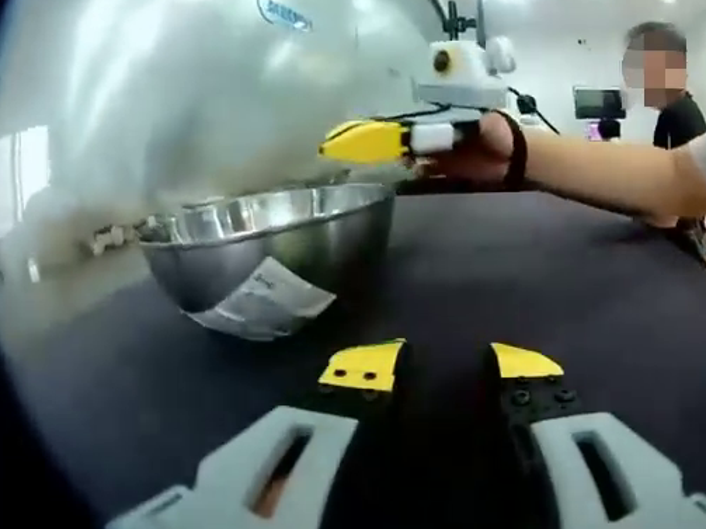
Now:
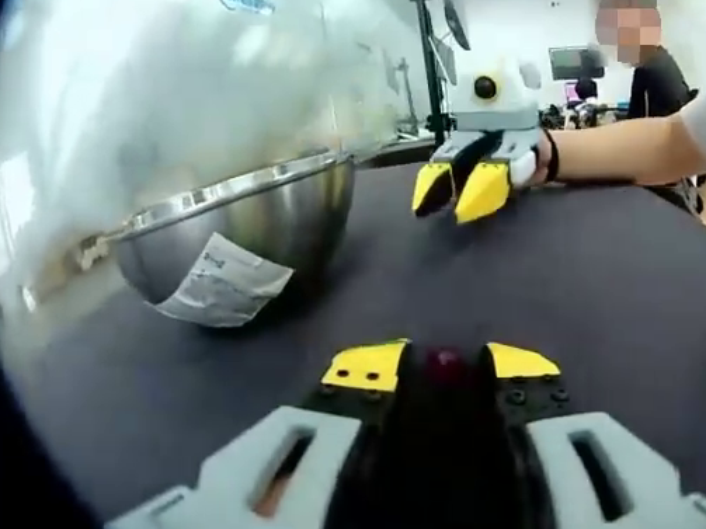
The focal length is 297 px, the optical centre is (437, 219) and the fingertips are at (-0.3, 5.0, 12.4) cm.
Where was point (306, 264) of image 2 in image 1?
[345, 291]
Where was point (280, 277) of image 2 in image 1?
[322, 301]
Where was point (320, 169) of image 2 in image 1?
[365, 206]
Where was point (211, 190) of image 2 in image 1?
[243, 202]
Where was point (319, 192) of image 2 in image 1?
[363, 227]
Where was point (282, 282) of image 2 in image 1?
[324, 306]
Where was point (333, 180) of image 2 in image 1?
[376, 216]
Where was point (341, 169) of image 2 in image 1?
[384, 205]
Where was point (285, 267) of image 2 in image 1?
[328, 292]
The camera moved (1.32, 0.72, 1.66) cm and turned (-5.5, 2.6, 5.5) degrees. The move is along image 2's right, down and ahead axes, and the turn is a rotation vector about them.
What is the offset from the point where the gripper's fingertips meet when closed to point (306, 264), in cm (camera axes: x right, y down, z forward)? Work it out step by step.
Match in image 1: (345, 291)
Lens distortion: too large to triangulate
Estimated depth ≈ 15.3 cm
Right of the camera ≈ -7.3 cm
Down from the camera ≈ 2.5 cm
From the fingertips = (right, down, depth) − fingertips = (-7.3, 2.5, 15.3) − (-0.3, 5.0, 12.4) = (-7.0, -2.5, 2.9) cm
Is that point where the fingertips would close? no
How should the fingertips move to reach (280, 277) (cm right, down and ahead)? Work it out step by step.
Match in image 1: (322, 301)
Lens distortion: too large to triangulate
Estimated depth ≈ 13.5 cm
Right of the camera ≈ -8.1 cm
Down from the camera ≈ 2.9 cm
From the fingertips = (right, down, depth) − fingertips = (-8.1, 2.9, 13.5) − (-0.3, 5.0, 12.4) = (-7.8, -2.1, 1.1) cm
Is that point where the fingertips would close? no
